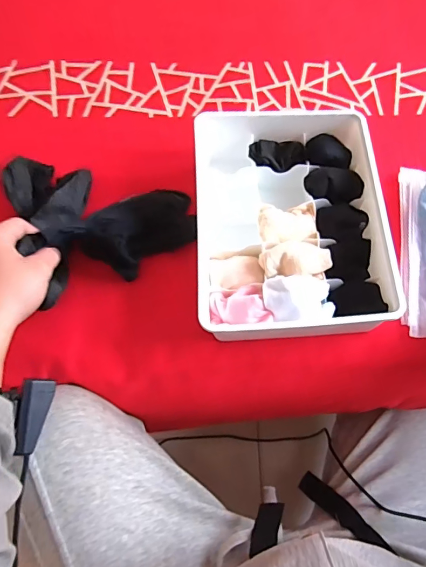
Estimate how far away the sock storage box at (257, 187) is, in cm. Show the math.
Edge pixels: (299, 110), (299, 336)
Actual span ≈ 27.7 cm
Apparent span = 336 - 110 = 226 px
Focal length ≈ 410 px
Depth = focal length * actual span / apparent span = 410 * 27.7 / 226 = 50.3 cm
